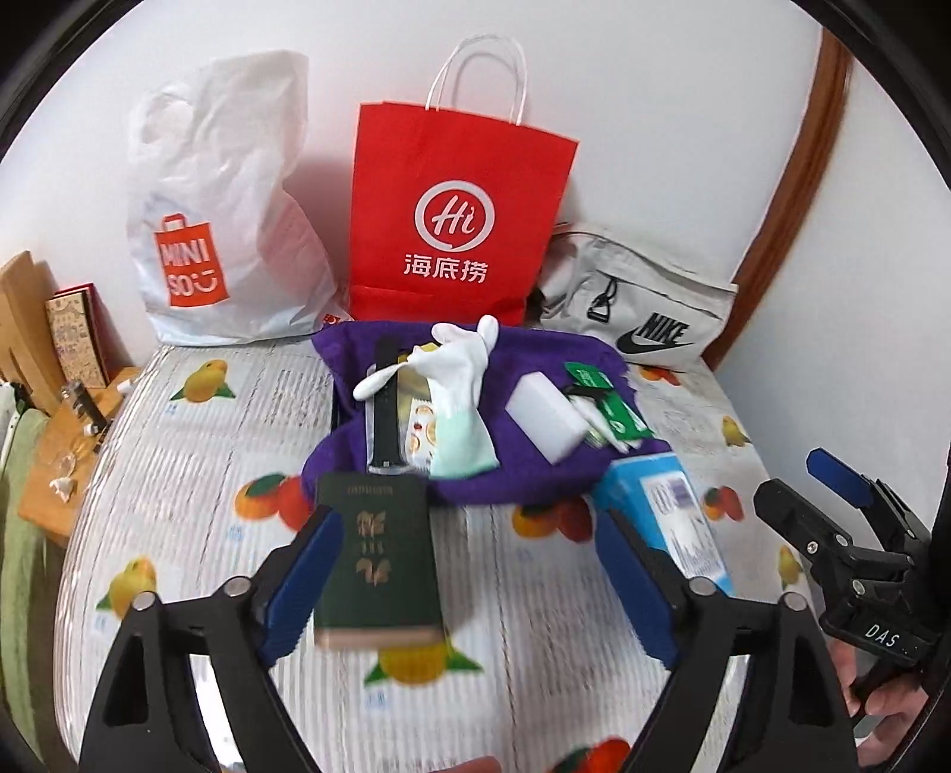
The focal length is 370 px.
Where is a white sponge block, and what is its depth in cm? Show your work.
Position in the image: (539, 409)
Edge pixels: (517, 383), (574, 448)
Size in pixels = √((574 − 517)² + (448 − 383)²) = 86 px
Actual size ≈ 8.6 cm
Depth = focal length × actual size ÷ size in pixels = 370 × 8.6 ÷ 86 = 37.0 cm
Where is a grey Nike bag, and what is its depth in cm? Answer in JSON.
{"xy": [619, 291], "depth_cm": 43.7}
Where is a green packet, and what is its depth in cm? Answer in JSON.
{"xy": [629, 427], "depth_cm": 35.9}
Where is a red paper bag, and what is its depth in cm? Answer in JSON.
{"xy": [457, 197], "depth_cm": 33.4}
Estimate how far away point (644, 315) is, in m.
0.449
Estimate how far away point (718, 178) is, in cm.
41.9
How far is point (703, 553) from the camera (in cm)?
25.9
